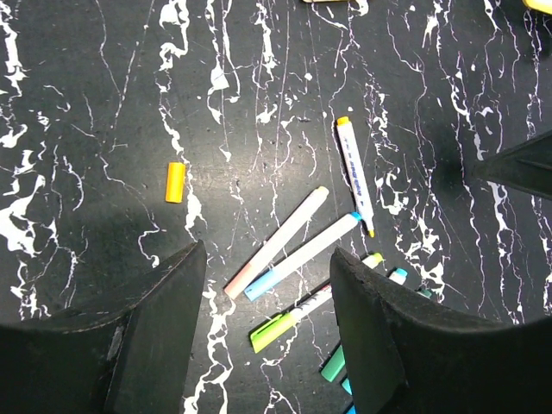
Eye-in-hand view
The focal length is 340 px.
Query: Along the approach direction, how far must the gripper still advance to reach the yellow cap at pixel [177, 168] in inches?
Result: 4.3 inches.
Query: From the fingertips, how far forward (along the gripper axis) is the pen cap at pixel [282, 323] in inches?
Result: 1.1 inches.
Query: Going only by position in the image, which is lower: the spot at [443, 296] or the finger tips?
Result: The spot at [443, 296].
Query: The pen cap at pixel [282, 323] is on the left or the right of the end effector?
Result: Right.
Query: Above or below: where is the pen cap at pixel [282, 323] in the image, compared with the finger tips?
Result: Below.
